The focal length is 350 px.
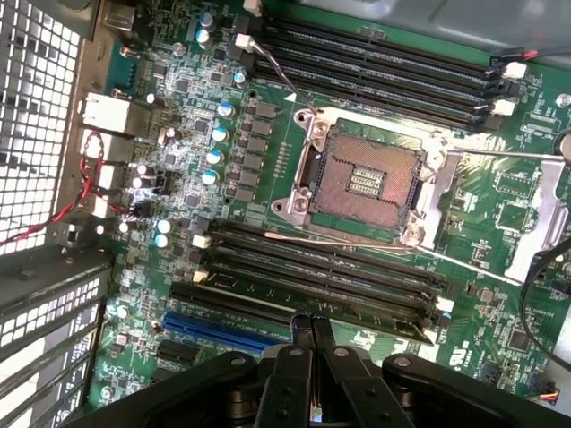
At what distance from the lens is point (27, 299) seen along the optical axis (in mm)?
158

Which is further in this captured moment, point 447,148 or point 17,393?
point 447,148

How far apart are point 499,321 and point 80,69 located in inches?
11.09

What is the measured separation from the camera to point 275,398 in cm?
7.9

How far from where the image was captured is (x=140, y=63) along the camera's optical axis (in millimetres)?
213

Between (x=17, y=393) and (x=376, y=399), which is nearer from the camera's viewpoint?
(x=376, y=399)

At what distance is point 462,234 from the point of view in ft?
0.703

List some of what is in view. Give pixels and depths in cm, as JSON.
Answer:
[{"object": "ram", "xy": [268, 286], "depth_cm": 21.4}, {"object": "processor socket", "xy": [366, 178], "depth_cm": 21.4}]

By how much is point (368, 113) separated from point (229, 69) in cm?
8.8

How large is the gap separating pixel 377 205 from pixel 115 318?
18.5 cm

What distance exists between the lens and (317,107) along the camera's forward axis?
212 mm

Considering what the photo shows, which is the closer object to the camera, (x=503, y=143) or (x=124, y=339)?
(x=503, y=143)

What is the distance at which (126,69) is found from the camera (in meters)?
0.210

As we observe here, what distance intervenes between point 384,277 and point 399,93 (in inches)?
4.33

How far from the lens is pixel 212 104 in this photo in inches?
8.45

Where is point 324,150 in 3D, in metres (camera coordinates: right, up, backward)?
(0.023, 0.038, -0.211)

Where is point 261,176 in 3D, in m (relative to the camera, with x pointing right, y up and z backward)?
(-0.015, 0.023, -0.217)

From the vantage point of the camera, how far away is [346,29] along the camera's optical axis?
0.676 feet
